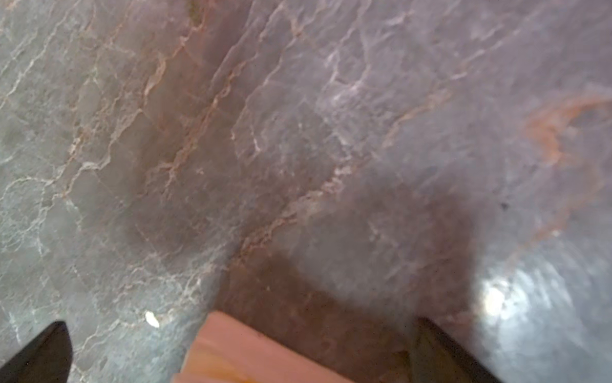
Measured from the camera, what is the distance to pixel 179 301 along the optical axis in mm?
115

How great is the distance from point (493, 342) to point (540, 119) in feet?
0.180

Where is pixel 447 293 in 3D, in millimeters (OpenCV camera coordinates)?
(36, 25, 107)

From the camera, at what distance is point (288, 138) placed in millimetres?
103

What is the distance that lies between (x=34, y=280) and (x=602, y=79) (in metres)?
0.183

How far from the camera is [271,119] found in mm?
102

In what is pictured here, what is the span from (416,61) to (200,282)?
8.9 cm

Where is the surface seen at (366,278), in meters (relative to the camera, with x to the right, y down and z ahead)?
(0.016, 0.022, 0.108)

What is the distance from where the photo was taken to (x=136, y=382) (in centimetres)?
12.2

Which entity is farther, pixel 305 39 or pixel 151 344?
pixel 151 344

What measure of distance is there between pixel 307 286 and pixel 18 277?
113 millimetres

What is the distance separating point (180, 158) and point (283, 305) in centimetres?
5.4

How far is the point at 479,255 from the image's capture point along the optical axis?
0.104m

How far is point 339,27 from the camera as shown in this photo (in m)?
0.096

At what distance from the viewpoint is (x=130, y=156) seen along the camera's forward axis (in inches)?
4.24

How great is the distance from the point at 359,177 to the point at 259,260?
3.8 cm

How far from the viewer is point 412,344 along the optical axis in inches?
4.21

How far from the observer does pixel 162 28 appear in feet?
0.326

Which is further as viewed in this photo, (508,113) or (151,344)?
(151,344)

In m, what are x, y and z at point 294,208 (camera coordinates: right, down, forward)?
(-0.004, 0.004, 0.106)
